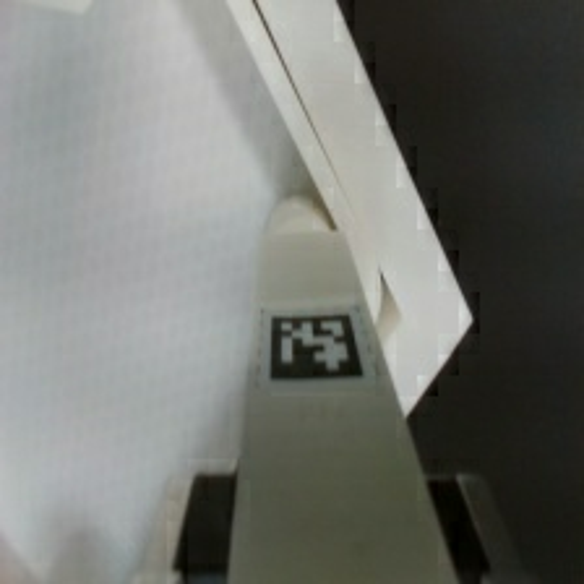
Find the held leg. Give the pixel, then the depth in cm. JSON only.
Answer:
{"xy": [319, 392], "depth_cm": 8.0}

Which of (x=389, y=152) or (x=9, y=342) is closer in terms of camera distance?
(x=389, y=152)

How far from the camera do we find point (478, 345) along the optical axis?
19.0cm

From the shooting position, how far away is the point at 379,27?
0.540ft

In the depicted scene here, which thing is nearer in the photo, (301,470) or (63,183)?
(301,470)

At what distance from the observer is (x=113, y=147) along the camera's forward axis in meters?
0.166

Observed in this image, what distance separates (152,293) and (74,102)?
5.1 cm

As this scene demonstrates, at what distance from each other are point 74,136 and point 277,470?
0.139 meters

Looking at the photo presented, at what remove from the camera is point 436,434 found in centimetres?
19.6

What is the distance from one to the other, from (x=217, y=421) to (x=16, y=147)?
0.103 m

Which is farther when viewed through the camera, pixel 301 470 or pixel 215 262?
pixel 215 262

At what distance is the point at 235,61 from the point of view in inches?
6.39

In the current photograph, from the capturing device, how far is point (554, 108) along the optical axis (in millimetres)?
173

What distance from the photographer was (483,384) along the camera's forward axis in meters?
0.193

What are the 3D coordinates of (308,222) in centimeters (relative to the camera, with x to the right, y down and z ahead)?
(0.5, -1.4, 16.4)

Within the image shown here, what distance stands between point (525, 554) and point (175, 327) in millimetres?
184

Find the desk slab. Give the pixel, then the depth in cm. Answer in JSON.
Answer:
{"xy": [131, 262], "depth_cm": 17.4}

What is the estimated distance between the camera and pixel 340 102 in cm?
14.3

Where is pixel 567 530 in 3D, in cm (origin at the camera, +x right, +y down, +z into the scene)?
(13.8, 7.0, 21.0)
